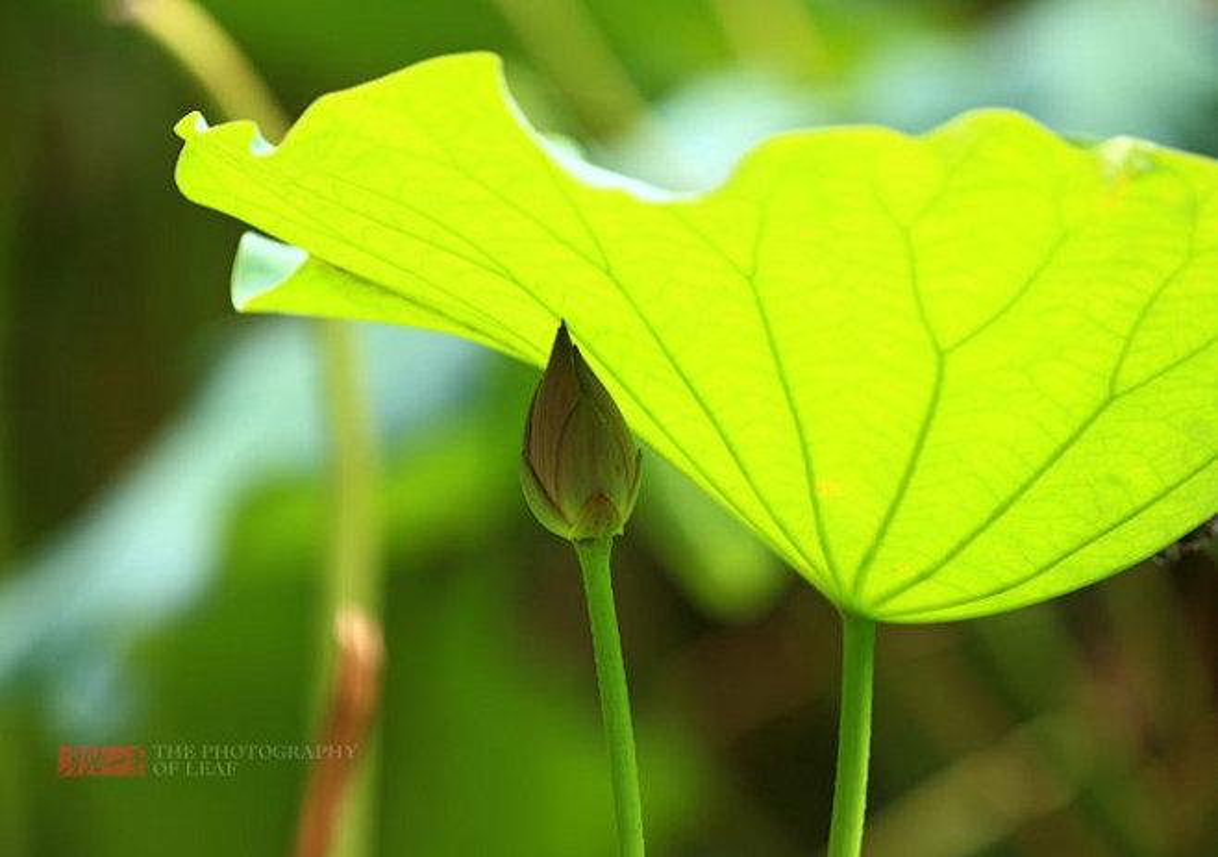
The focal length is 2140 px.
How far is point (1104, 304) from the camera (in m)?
0.749
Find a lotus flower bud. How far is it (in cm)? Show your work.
Pixel: (578, 452)
Endpoints: (559, 326), (589, 537)
Size in pixels = √((589 - 559)² + (537 - 326)²) = 213 px
Physical size ≈ 7.8 cm
Distance = focal length · physical size / size in pixels = 2140 · 7.8 / 213 = 78.4 cm
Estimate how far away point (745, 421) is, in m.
0.789
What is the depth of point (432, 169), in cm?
75.6
